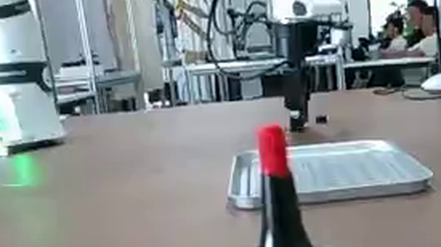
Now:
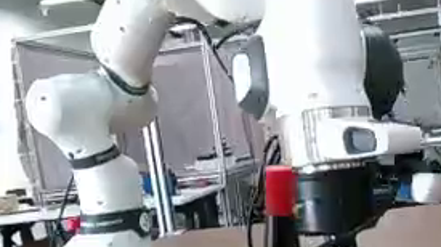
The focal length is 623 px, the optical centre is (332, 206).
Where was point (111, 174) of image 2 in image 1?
[11, 22]
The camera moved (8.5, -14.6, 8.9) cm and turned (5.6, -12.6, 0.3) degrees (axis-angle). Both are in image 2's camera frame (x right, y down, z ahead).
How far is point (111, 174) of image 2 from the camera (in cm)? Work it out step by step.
Same point in image 1: (11, 22)
Lens distortion: small
Without the rotation = (11, 22) rotated by (-5.6, 12.6, -0.3) degrees = (173, 100)
Parallax in y = 100 - 174 = -74 px
Pixels from centre = 100 - 206 = -106 px
Depth = (focal length · move down - pixels from centre · move ahead) / parallax = (623 · (-14.6) - (-106) · 8.9) / (-74) = (-9095.8 - (-943.4)) / (-74) = -8152.4 / (-74) = 110.2 cm
